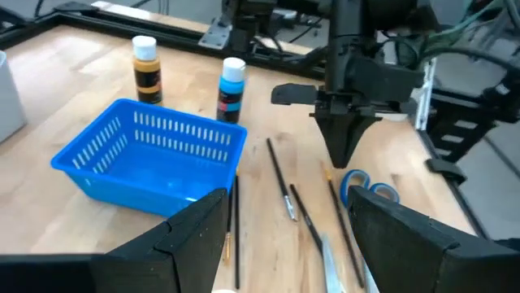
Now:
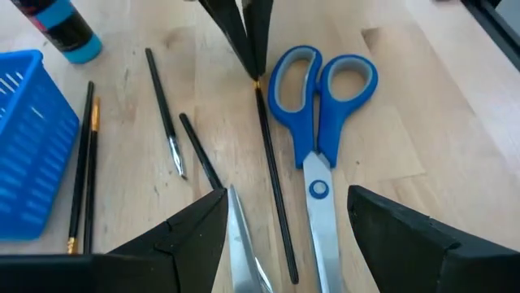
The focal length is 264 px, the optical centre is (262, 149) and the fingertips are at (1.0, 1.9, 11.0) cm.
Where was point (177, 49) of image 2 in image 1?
[284, 144]
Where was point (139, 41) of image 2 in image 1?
[260, 131]
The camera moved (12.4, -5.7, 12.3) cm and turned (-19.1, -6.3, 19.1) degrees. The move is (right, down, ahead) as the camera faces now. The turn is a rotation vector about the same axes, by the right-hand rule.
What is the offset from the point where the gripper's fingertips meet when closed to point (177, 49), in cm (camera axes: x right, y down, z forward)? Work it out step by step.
In image 1: (284, 144)
Lens distortion: small
Corrected for the turn = (284, 144) rotated by (19.1, 6.3, -19.1) degrees = (297, 40)
Parallax in x = 297 − 177 = 120 px
Pixels from centre = 297 − 262 = 35 px
Depth = (focal length × move right − pixels from centre × move ahead) ÷ parallax = (264 × 12.4 − 35 × 12.3) ÷ 120 = (3273.6 − 430.5) ÷ 120 = 2843.1 ÷ 120 = 23.7 cm
Right of the camera = (x − centre x) × depth ÷ focal length = (177 − 262) × 23.7 ÷ 264 = -7.6 cm
Down from the camera = (y − centre y) × depth ÷ focal length = (49 − 149) × 23.7 ÷ 264 = -9.0 cm
From the fingertips = (right, down, depth) − fingertips = (-7.6, -9.0, 23.7) − (1.0, 1.9, 11.0) = (-8.6, -10.9, 12.7) cm
Is that point where the fingertips would close? no
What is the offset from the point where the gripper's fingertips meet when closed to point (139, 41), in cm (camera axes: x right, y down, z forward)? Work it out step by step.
In image 1: (260, 131)
Lens distortion: small
Corrected for the turn = (260, 131) rotated by (19.1, 6.3, -19.1) degrees = (268, 35)
Parallax in x = 268 − 139 = 129 px
Pixels from centre = 268 − 262 = 6 px
Depth = (focal length × move right − pixels from centre × move ahead) ÷ parallax = (264 × 12.4 − 6 × 12.3) ÷ 129 = (3273.6 − 73.8) ÷ 129 = 3199.8 ÷ 129 = 24.8 cm
Right of the camera ≈ -11.7 cm
Down from the camera ≈ -10.2 cm
From the fingertips = (right, down, depth) − fingertips = (-11.7, -10.2, 24.8) − (1.0, 1.9, 11.0) = (-12.7, -12.1, 13.8) cm
Is that point where the fingertips would close? no
